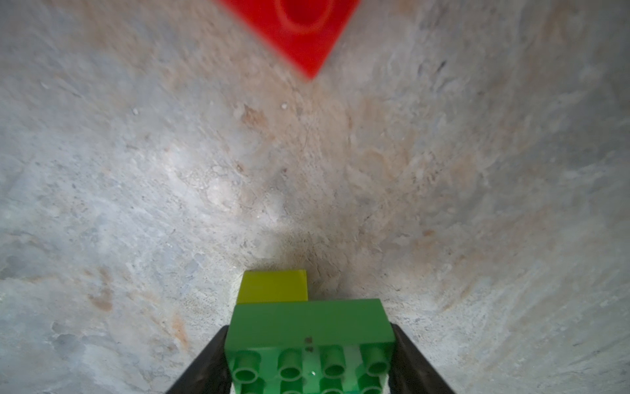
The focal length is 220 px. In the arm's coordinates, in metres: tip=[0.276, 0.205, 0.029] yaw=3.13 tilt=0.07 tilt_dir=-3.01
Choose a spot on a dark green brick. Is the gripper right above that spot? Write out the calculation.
Dark green brick: pixel (309, 327)
Spot straight below the gripper: (306, 334)
Offset right in the image ≈ 0.001 m
Offset up in the image ≈ 0.015 m
Image right, in the arm's axes = (cos(yaw), sin(yaw)) = (cos(3.13), sin(3.13)) = (-1.000, 0.012)
Image up, in the arm's axes = (-sin(yaw), cos(yaw)) = (-0.012, -1.000)
Move = offset right · image right + offset up · image up = 0.001 · (-1.000, 0.012) + 0.015 · (-0.012, -1.000) = (-0.001, -0.015) m
Target = tip + move = (0.276, 0.205) + (-0.001, -0.015) = (0.275, 0.190) m
Length of the move = √((-0.001)² + (-0.015)²) = 0.015 m
Lined up (within 0.02 m)? 0.015 < 0.02, so yes
